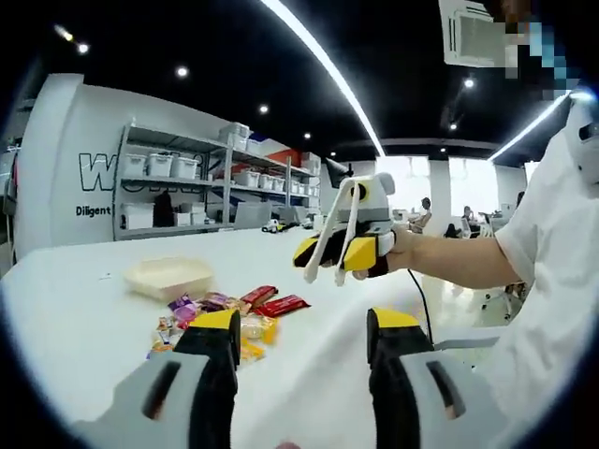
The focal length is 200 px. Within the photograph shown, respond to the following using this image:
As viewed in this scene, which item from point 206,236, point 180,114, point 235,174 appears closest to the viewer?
point 206,236

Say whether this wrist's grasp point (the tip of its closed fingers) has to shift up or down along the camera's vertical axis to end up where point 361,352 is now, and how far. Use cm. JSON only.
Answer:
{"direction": "down", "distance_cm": 9.1}

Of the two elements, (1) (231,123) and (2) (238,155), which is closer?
(1) (231,123)

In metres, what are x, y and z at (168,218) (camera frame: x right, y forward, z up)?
(-1.701, 2.089, 0.084)

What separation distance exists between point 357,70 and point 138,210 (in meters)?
3.18

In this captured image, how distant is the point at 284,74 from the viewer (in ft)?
6.98

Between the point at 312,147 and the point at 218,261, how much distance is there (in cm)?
500.1

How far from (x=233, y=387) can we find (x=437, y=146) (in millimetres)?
5694

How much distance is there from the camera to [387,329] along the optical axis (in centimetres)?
8.1

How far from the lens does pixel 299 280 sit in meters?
0.42

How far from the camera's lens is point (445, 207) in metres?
4.19

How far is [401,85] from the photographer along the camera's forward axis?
6.998 ft

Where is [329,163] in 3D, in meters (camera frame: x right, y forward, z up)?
(0.293, 2.081, 0.677)

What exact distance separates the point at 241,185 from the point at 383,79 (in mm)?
2653

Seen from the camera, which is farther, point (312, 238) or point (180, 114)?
point (180, 114)

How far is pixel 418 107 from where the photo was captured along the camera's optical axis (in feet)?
8.53

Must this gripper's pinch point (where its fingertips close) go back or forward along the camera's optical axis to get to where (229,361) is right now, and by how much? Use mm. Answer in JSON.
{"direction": "back", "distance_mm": 58}

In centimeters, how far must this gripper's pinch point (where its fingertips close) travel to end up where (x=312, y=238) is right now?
9.6

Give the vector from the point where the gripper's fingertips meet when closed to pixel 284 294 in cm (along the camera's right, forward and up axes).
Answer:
(-3.3, 22.4, -7.7)

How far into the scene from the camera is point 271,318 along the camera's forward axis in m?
0.23

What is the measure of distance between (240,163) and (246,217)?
4.383 feet

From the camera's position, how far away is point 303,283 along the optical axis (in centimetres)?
40.1

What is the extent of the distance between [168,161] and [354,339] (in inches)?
90.90

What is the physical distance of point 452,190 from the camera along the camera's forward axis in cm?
407.5

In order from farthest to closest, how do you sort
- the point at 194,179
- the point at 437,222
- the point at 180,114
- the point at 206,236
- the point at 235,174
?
the point at 437,222, the point at 235,174, the point at 180,114, the point at 194,179, the point at 206,236

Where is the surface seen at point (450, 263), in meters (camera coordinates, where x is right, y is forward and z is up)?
(0.233, 0.245, -0.061)

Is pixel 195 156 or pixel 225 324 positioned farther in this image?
pixel 195 156
